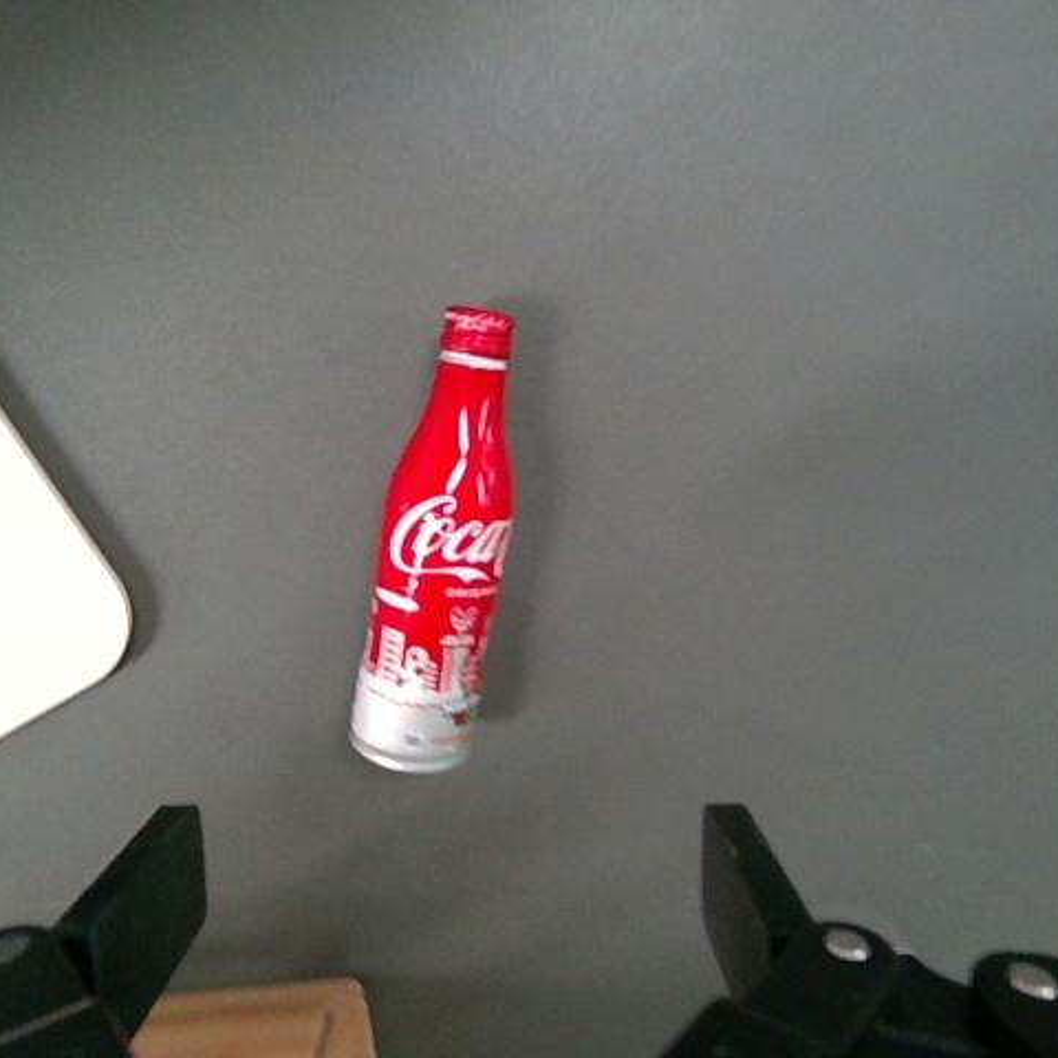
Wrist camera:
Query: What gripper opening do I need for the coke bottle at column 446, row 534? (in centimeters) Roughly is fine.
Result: The estimated width of the coke bottle at column 446, row 534 is 5 cm.
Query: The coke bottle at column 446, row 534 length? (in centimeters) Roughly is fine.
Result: The longest visible dimension of the coke bottle at column 446, row 534 is 18 cm.
